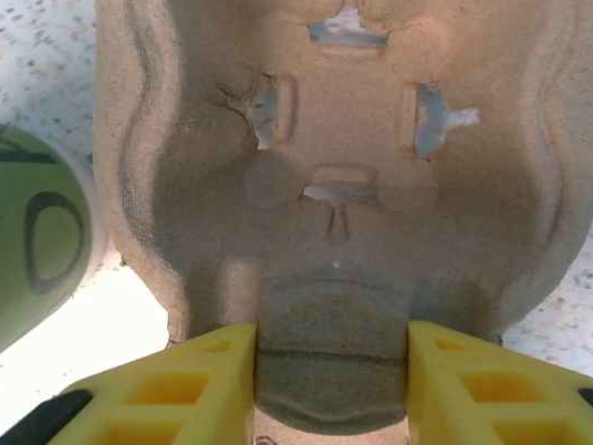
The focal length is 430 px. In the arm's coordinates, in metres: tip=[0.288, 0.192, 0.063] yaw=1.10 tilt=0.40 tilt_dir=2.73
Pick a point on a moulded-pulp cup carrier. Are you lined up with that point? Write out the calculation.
Moulded-pulp cup carrier: at (345, 135)
Where the gripper would land: (331, 344)
Offset right in the picture ≈ 0.005 m
Offset up in the picture ≈ 0.046 m
Picture right, in the arm's axes = (cos(yaw), sin(yaw)) = (cos(1.10), sin(1.10)) = (0.454, 0.891)
Picture up, in the arm's axes = (-sin(yaw), cos(yaw)) = (-0.891, 0.454)
Move = offset right × picture right + offset up × picture up = 0.005 × (0.454, 0.891) + 0.046 × (-0.891, 0.454) = (-0.039, 0.025) m
Target = tip + move = (0.288, 0.192) + (-0.039, 0.025) = (0.249, 0.217) m
Distance to move = √((-0.039)² + 0.025²) = 0.046 m
Lined up (within 0.02 m)? 0.046 ≥ 0.02, so no
